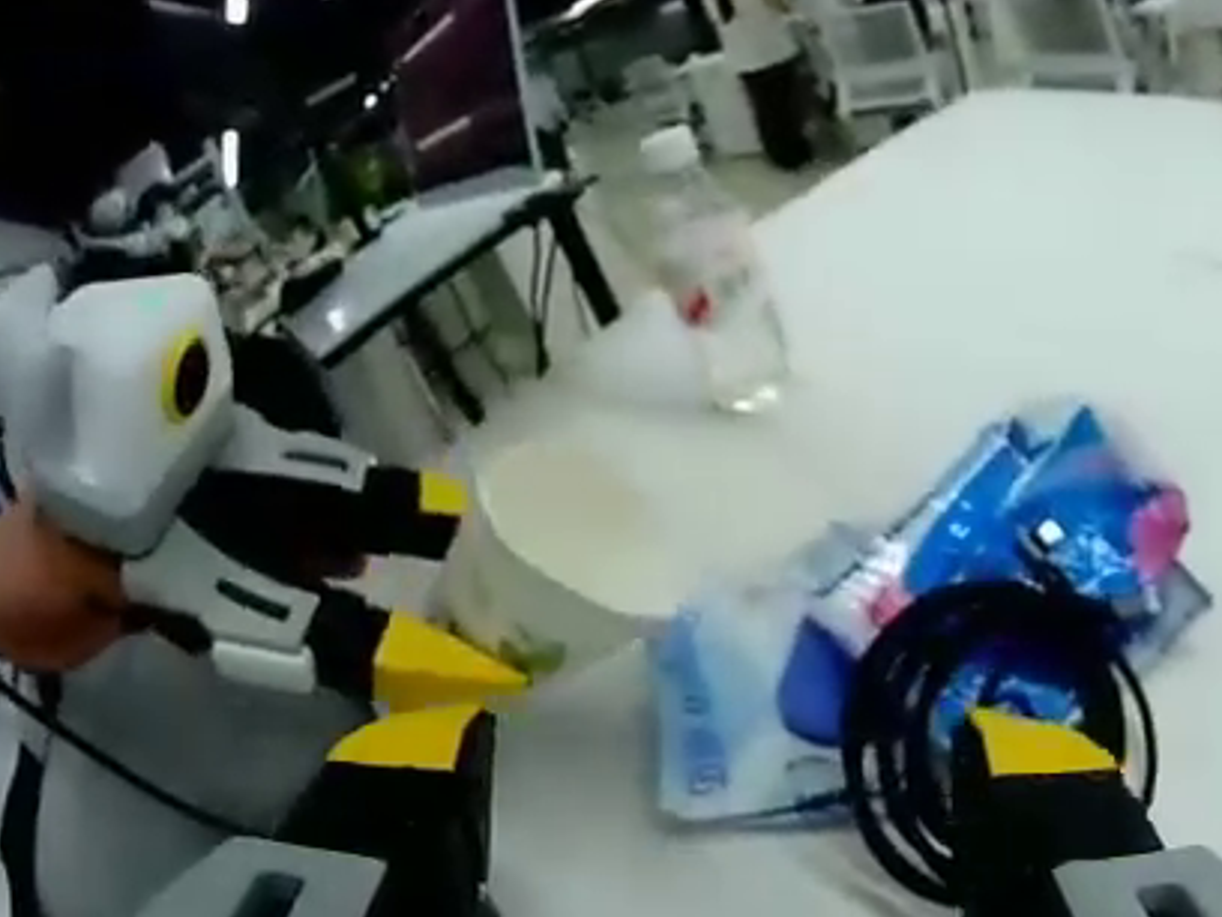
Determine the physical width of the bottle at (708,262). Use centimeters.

~5.5 cm

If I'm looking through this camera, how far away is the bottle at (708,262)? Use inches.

~13.6 in

